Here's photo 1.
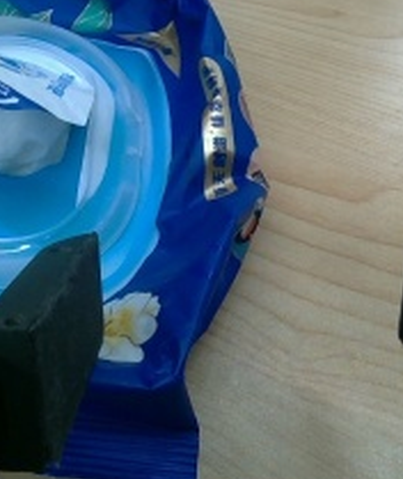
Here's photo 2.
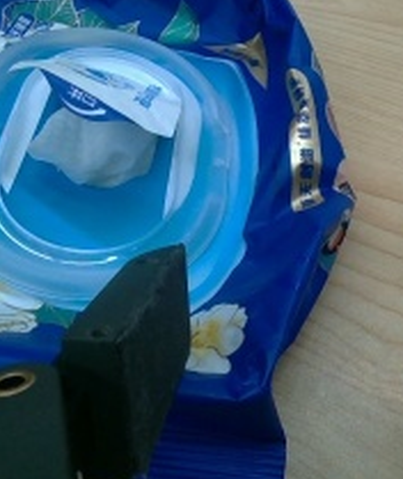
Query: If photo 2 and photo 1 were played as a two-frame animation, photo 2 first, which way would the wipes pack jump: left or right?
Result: left
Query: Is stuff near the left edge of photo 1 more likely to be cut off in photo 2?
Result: no
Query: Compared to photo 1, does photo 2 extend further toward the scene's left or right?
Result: left
